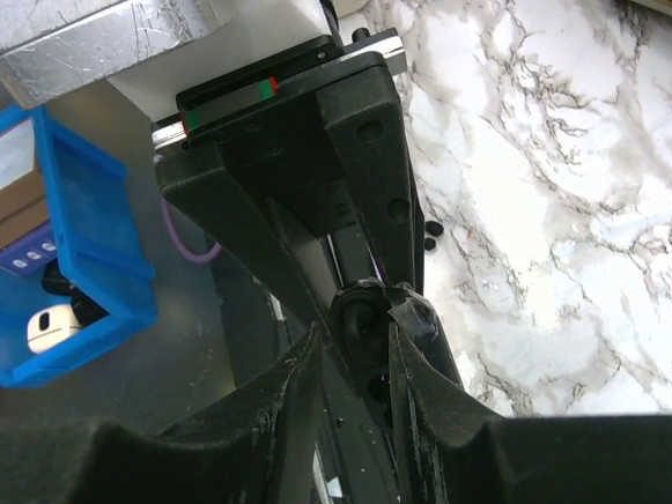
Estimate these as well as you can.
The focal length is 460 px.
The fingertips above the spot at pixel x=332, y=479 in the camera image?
Yes.
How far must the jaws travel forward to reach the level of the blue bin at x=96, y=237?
22.1cm.
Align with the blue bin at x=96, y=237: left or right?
Left.
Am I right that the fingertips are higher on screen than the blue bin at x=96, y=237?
No.
